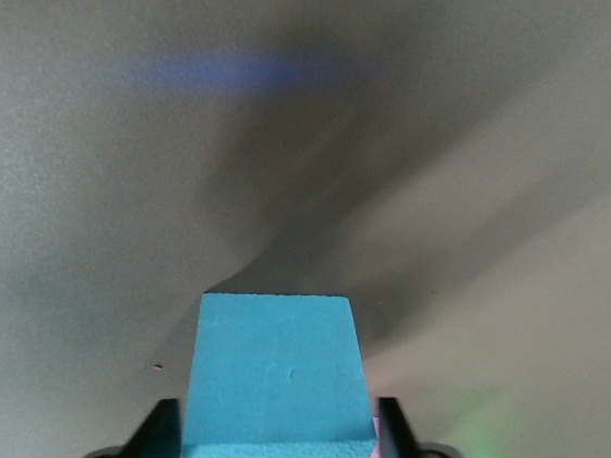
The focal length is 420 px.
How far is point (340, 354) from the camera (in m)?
0.149
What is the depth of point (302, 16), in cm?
10.3
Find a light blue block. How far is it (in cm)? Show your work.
Position in the image: (278, 433)
Edge pixels: (188, 405), (367, 397)
Span in the image = sqrt((367 - 188)**2 + (405 - 397)**2) = 179 px
Physical span ~ 5.6 cm
Distance = focal length * physical span / span in the image = 420 * 5.6 / 179 = 13.1 cm
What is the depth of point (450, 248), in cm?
16.0
